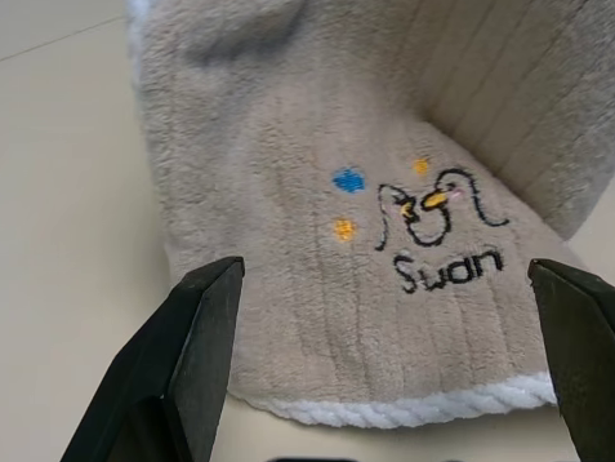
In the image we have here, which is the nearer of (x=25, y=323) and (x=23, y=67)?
(x=25, y=323)

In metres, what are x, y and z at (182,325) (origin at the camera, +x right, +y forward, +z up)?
(-0.021, 0.089, -0.016)

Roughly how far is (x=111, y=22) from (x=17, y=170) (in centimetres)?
24.1

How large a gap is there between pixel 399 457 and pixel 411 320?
48 mm

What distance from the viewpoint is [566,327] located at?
0.320 ft

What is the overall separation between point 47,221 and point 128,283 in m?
0.07

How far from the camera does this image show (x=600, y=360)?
0.276 feet

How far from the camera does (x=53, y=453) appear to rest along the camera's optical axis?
0.566ft

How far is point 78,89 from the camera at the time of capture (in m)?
0.37

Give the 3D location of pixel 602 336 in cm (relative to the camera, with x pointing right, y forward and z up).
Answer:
(5.1, 8.4, -1.8)

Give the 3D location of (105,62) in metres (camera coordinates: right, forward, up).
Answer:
(-0.160, 0.407, 0.133)

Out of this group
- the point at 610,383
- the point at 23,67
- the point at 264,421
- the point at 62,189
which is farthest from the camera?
the point at 23,67

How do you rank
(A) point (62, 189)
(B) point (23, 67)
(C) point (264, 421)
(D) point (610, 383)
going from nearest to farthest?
(D) point (610, 383) → (C) point (264, 421) → (A) point (62, 189) → (B) point (23, 67)

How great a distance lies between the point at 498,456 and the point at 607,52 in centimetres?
14.6

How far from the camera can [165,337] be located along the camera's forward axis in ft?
0.28

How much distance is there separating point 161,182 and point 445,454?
13.3 cm

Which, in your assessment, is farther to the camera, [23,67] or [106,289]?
[23,67]

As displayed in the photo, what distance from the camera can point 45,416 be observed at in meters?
0.18

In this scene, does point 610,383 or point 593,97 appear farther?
point 593,97

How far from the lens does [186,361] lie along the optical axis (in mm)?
83

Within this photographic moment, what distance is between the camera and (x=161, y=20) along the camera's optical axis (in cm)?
15.2

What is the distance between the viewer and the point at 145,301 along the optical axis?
0.22 metres

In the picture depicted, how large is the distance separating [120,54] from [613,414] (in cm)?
43.4
